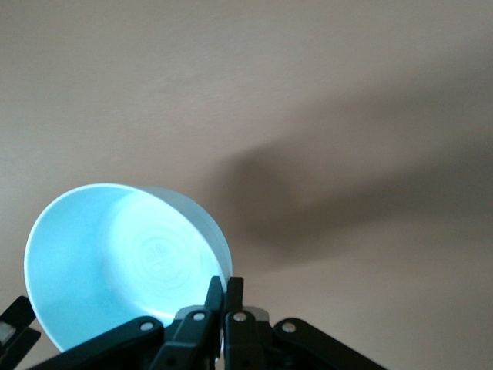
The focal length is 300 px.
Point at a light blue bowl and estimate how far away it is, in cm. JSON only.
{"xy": [119, 253], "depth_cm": 19.4}
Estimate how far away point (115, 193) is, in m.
0.176
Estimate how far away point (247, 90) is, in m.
0.258
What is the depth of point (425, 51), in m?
0.220
